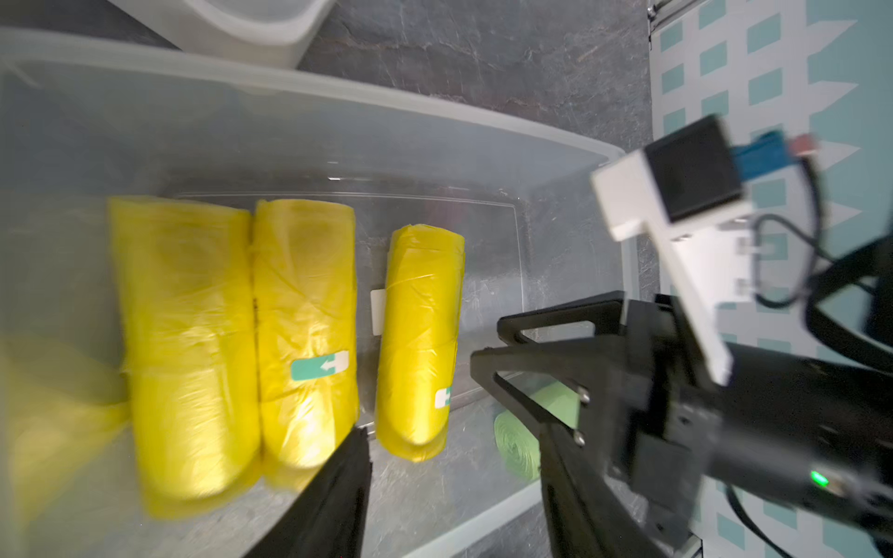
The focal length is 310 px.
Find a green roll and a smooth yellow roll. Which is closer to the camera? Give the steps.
Green roll: at (522, 442), depth ≈ 24.1 cm
Smooth yellow roll: at (178, 242), depth ≈ 12.9 cm
Compare the depths: 12.9 < 24.1
Answer: smooth yellow roll
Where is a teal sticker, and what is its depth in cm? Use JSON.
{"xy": [308, 368], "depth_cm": 15.1}
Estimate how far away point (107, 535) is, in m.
0.15
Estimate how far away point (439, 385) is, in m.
0.18
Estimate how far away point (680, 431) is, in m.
0.12
